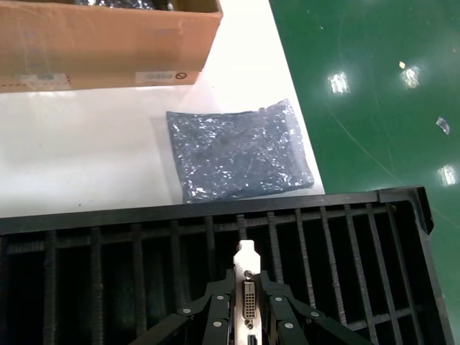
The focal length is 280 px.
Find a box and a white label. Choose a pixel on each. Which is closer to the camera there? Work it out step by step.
Box: pixel (61, 46), depth: about 33.1 cm
White label: pixel (165, 77), depth: about 45.1 cm
Comparison: 33.1 < 45.1
Closer: box
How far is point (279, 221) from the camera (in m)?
0.352
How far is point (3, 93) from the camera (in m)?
0.392
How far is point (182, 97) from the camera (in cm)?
48.6
